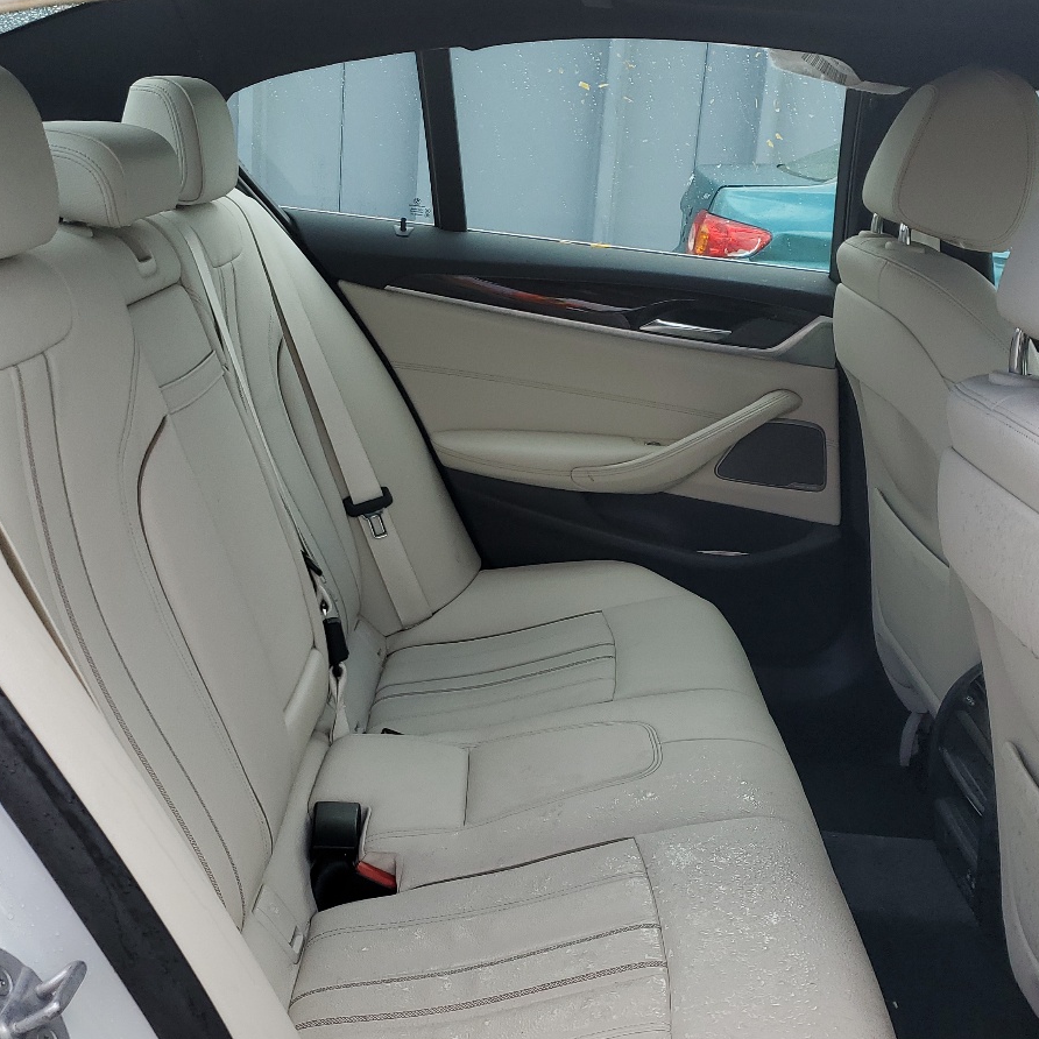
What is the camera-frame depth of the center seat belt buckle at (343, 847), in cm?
146.8
